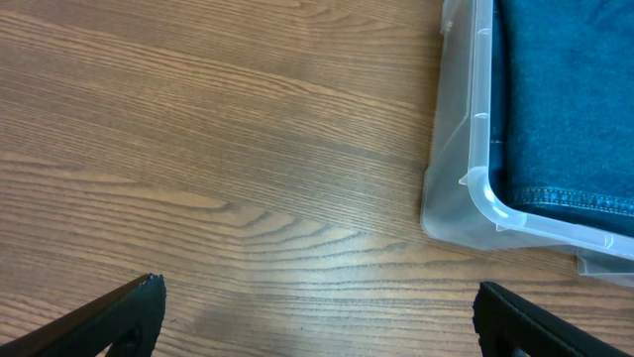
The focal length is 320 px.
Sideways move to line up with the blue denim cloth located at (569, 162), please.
186 millimeters to the right, more or less.
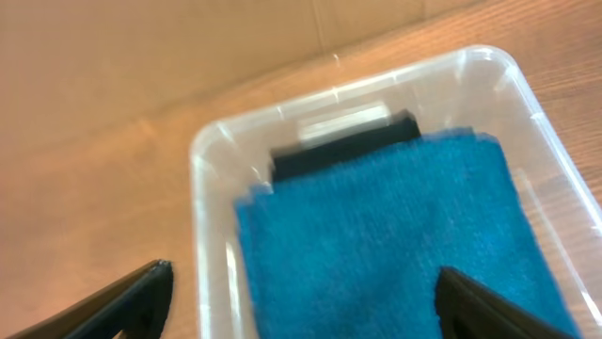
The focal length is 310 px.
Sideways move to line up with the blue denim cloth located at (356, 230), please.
39 millimeters to the right, more or less.
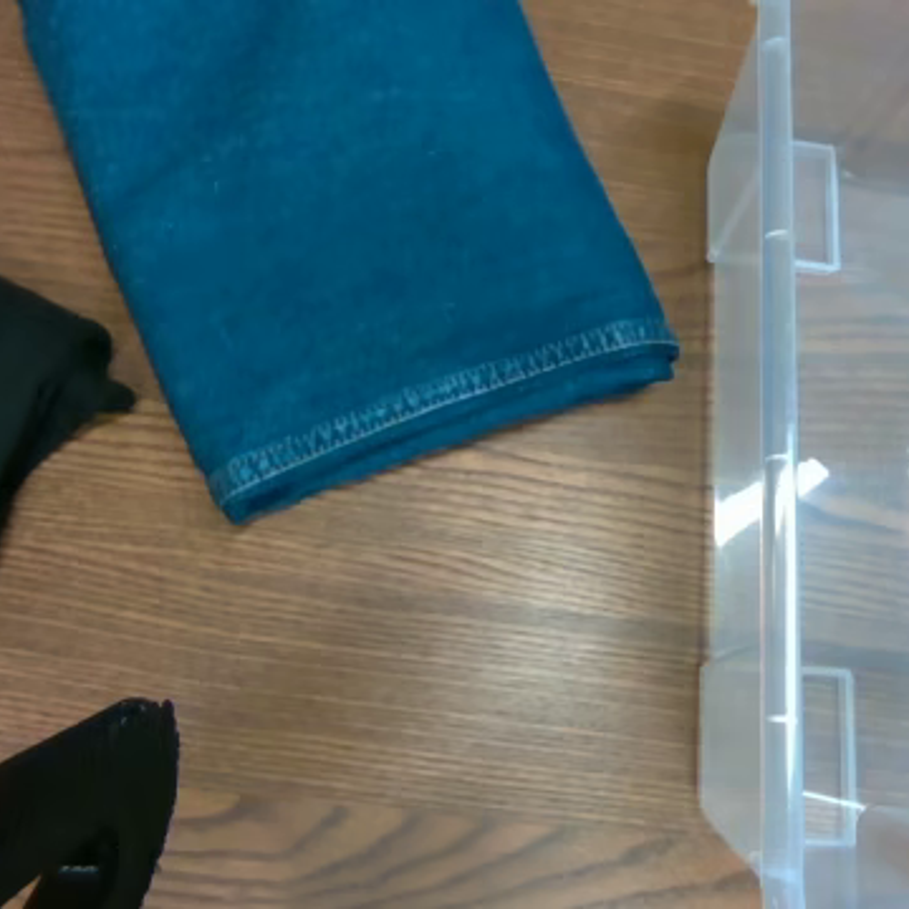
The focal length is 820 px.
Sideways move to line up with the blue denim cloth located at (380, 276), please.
78 millimeters to the left, more or less.
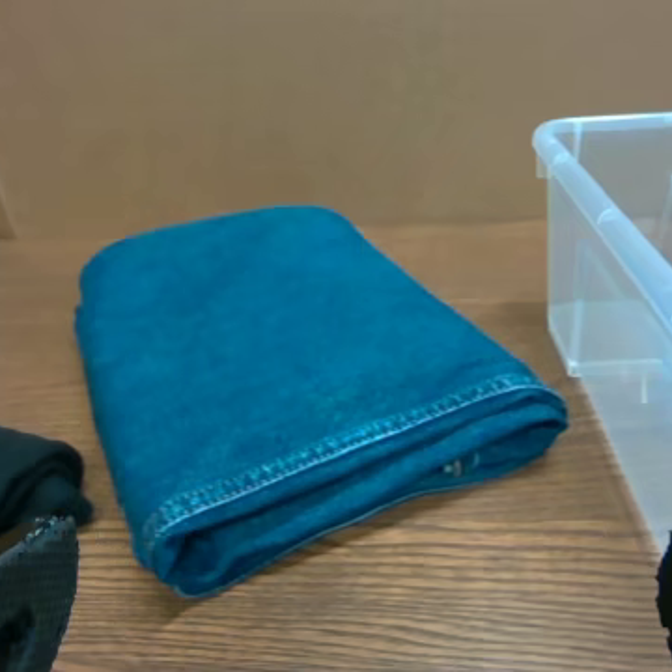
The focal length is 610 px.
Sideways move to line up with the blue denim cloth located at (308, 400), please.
27 millimeters to the left, more or less.
